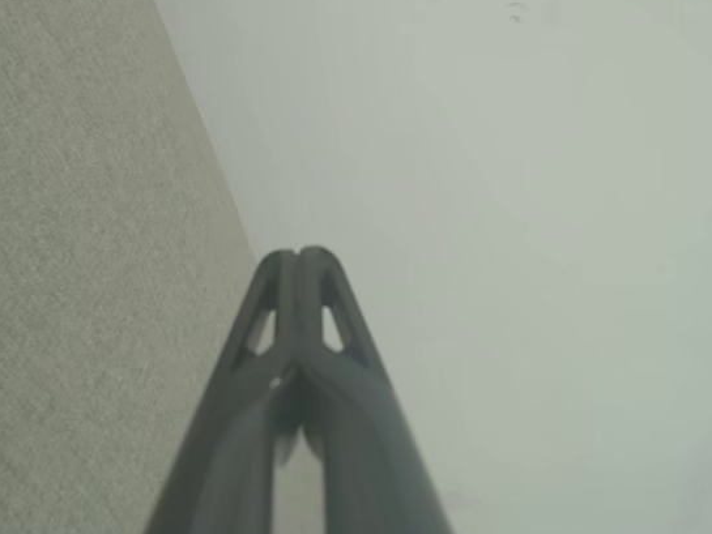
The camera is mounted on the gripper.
Q1. Between point (54, 381) and point (113, 306), which is nearer the lens? Answer in a sentence.
A1. Depth-wise, of point (113, 306) and point (54, 381), the nearer is point (54, 381).

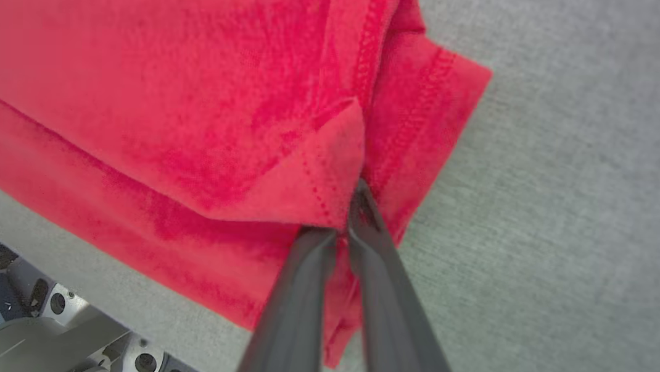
Q2. Between point (555, 329) and point (70, 183), which is nearer the lens? Answer in a sentence.
A2. Depth-wise, of point (70, 183) and point (555, 329), the nearer is point (555, 329).

